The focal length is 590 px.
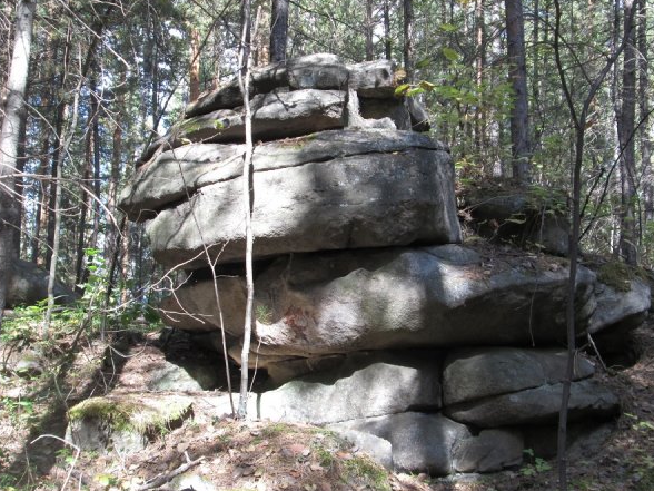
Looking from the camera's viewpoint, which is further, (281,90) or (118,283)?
(118,283)

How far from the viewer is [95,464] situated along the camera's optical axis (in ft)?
20.1

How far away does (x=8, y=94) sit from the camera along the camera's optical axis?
28.1 feet

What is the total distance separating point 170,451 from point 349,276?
2645 mm

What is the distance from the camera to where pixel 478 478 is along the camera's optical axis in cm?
607

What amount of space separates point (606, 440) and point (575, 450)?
365 mm

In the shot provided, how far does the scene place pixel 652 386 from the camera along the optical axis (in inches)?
276

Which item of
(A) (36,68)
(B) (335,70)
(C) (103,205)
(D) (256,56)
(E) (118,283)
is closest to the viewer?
(C) (103,205)

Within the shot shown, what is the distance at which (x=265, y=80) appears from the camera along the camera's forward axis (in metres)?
7.92

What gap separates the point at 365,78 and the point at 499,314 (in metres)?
3.56

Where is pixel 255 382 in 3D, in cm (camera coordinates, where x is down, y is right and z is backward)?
(181, -95, -777)

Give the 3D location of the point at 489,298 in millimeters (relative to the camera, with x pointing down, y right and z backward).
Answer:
(595, 1811, -6513)

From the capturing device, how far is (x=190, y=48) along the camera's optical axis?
15451 mm

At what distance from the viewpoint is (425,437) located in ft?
20.8

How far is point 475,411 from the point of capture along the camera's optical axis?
643 cm

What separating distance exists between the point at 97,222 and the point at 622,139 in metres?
11.6

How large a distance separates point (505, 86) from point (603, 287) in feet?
9.21

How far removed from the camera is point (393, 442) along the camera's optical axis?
6.33 metres

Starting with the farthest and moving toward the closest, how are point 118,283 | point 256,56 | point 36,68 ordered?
point 256,56
point 36,68
point 118,283

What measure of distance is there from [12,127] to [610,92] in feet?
52.3

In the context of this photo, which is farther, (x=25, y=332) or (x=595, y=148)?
(x=595, y=148)

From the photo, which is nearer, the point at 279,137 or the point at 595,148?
the point at 279,137

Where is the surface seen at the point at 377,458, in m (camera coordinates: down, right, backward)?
(2.08, 0.49, -5.70)
